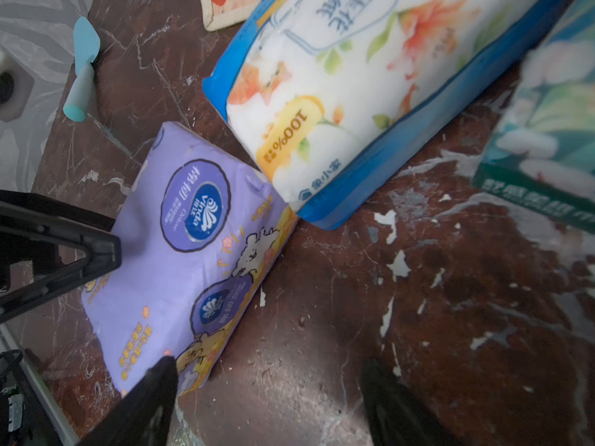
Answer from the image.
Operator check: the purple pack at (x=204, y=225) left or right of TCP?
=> Left.
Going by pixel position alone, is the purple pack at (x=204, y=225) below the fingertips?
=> No.
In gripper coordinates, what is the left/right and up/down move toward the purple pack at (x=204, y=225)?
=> 1.3 in left; 1.2 in up.
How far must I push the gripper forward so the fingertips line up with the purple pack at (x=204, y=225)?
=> About 1.9 in.
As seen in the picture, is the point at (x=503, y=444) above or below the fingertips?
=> Below.
